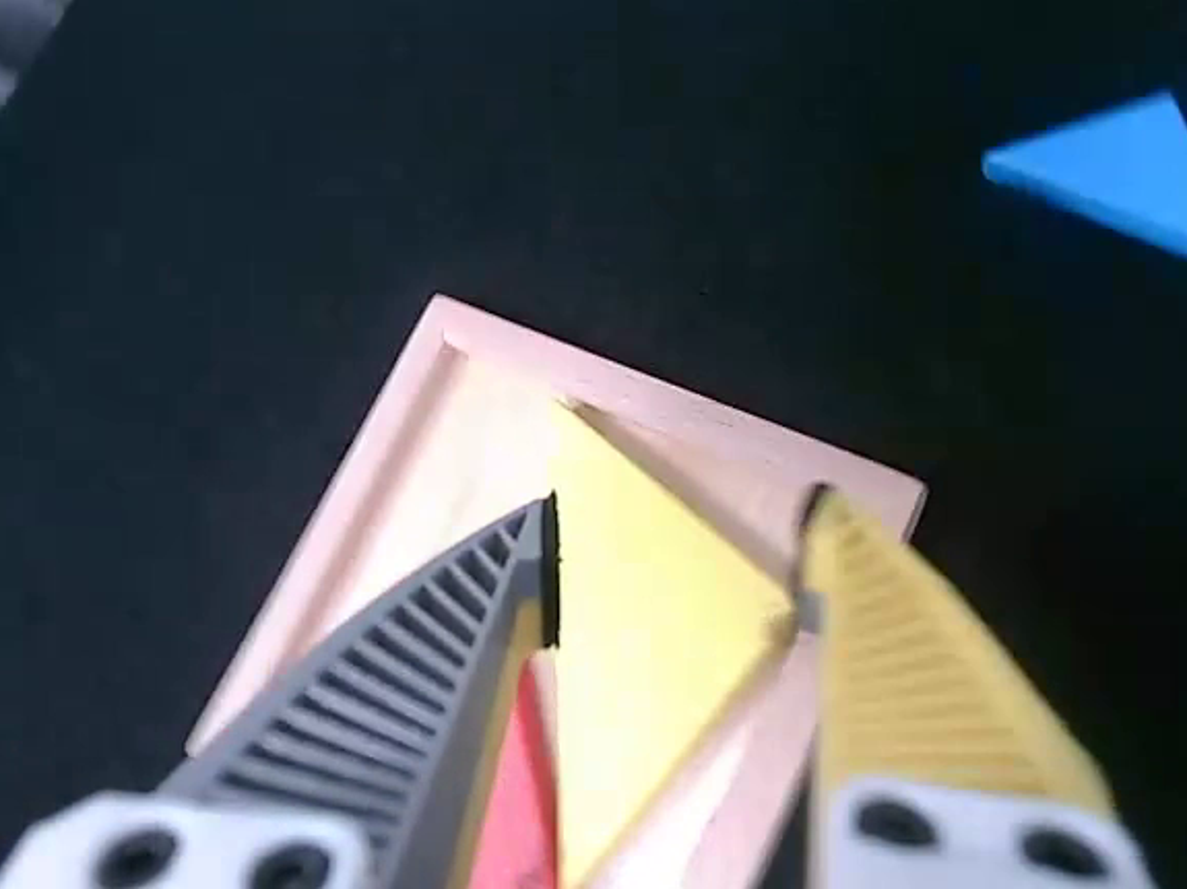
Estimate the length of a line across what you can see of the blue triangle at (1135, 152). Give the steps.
Actual span: about 3.0 cm
Endpoints: (1105, 228), (1159, 92)
Span in the image = sqrt((1159 - 1105)^2 + (228 - 92)^2) = 146 px
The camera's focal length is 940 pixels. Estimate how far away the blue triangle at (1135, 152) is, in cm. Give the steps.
Depth = focal length * actual span / span in the image = 940 * 3.0 / 146 = 19.3 cm
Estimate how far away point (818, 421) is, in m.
0.193
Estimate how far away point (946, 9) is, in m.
0.213
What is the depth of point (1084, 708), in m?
0.160
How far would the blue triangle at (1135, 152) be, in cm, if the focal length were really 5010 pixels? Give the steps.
Depth = focal length * actual span / span in the image = 5010 * 3.0 / 146 = 102.9 cm
